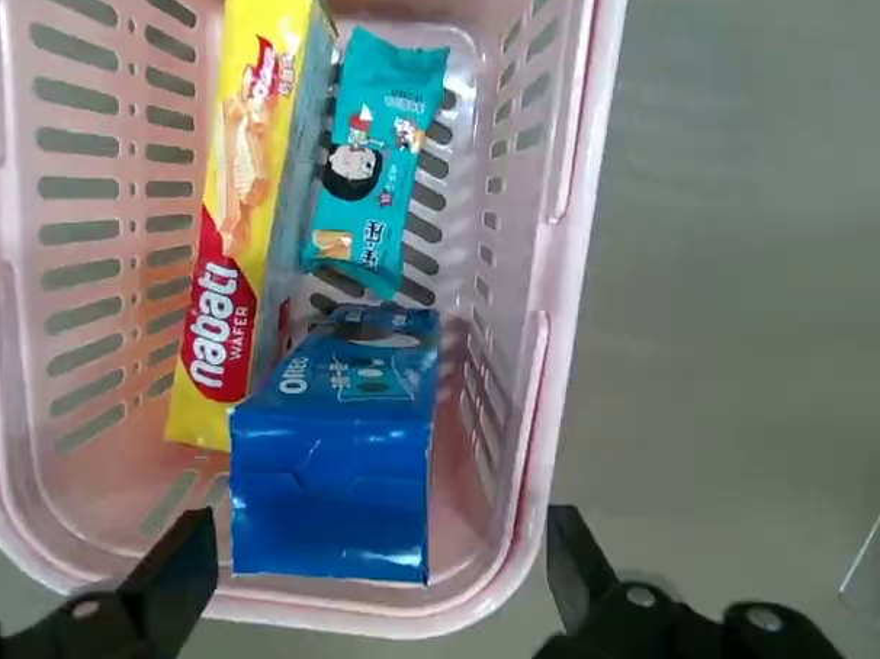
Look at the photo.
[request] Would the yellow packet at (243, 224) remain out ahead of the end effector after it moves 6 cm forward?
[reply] Yes
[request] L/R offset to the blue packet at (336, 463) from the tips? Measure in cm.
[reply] Roughly 1.5 cm left for the blue packet at (336, 463).
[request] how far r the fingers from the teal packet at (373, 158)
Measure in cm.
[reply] The gap is 17.8 cm.
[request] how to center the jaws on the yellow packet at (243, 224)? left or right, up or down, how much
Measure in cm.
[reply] Move the gripper 6.1 cm left and 8.2 cm up.
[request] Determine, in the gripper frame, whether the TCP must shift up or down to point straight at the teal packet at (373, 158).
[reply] For pointing at the teal packet at (373, 158), the required vertical shift in the gripper frame is up.
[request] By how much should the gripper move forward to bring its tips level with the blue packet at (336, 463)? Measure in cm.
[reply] Something like 0.7 cm.
